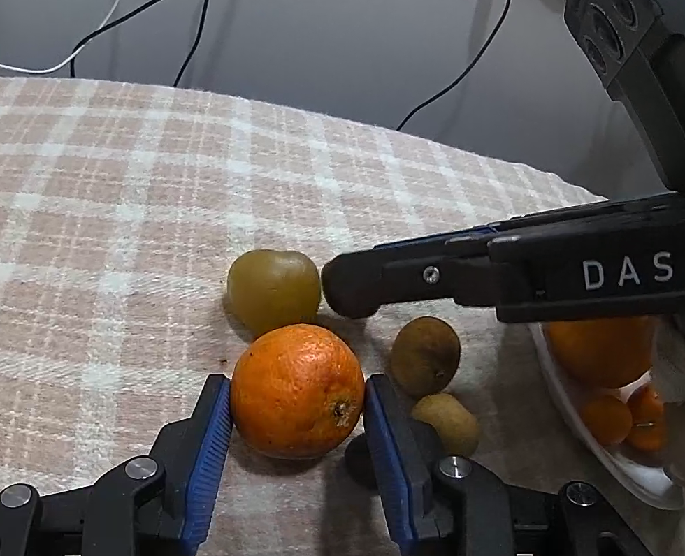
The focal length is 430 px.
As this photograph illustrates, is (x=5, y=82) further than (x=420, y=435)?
Yes

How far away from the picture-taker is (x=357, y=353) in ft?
0.54

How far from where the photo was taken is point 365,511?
0.12m

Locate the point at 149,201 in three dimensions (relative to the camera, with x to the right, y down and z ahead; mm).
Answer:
(-83, -34, 171)

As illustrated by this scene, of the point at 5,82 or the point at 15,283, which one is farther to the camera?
the point at 5,82

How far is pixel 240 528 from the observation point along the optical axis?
10.8cm

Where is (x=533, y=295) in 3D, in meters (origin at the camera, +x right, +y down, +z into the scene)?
(0.039, 0.004, 0.081)

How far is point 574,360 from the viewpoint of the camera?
18.1 centimetres

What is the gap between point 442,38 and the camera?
399 mm

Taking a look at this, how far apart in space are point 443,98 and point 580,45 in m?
0.34

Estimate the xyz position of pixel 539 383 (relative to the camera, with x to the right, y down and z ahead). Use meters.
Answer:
(0.100, 0.052, 0.195)

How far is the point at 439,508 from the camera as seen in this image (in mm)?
70

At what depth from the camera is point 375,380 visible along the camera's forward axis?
116 millimetres

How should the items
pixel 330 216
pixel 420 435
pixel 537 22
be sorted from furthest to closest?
pixel 537 22, pixel 330 216, pixel 420 435

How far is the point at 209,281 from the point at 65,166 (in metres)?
0.09

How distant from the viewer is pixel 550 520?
0.219 feet

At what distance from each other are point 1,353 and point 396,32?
1.405 feet

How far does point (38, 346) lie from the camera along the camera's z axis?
0.11 meters

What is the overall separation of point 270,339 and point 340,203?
0.12 m

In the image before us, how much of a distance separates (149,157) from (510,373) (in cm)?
20.3

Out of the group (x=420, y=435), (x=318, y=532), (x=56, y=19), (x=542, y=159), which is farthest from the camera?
(x=542, y=159)

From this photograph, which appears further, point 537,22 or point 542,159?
point 542,159

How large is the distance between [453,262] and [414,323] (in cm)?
5.2
